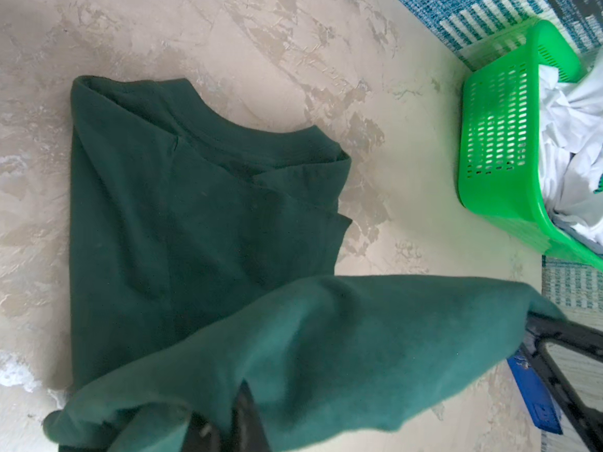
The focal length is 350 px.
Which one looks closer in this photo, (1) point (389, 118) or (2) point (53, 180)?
(2) point (53, 180)

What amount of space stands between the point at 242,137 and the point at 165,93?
2.86 inches

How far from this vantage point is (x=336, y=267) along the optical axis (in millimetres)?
367

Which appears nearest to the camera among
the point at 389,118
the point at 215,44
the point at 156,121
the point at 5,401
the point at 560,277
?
the point at 5,401

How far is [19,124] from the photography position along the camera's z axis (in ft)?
0.583

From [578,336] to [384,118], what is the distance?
28.0 centimetres

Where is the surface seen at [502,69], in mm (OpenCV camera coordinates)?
(256, -196, 516)

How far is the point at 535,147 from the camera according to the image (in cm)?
45.4

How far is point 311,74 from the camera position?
354 millimetres

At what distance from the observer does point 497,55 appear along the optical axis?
0.590m

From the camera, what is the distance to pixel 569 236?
51.6 centimetres

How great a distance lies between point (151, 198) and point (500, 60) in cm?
50.8

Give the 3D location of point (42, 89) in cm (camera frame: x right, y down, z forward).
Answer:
(-16.4, -8.1, 18.6)

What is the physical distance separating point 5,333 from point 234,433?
184mm

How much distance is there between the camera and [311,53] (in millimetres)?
355

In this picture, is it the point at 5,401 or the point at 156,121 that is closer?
the point at 5,401

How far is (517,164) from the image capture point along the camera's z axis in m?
0.471

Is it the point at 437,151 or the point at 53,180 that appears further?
the point at 437,151

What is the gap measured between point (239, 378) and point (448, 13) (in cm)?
58.2

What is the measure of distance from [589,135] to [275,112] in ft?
1.732

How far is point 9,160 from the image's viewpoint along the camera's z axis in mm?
174

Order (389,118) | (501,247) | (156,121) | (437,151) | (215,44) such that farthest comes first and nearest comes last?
1. (501,247)
2. (437,151)
3. (389,118)
4. (215,44)
5. (156,121)

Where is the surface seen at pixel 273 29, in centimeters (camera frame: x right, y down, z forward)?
(-2.8, -17.6, 32.1)
